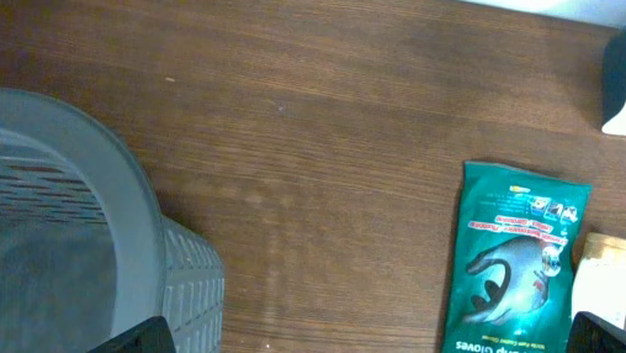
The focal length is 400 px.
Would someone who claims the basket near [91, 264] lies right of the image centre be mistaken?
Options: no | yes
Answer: yes
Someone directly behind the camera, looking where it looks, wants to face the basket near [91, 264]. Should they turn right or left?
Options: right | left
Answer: left
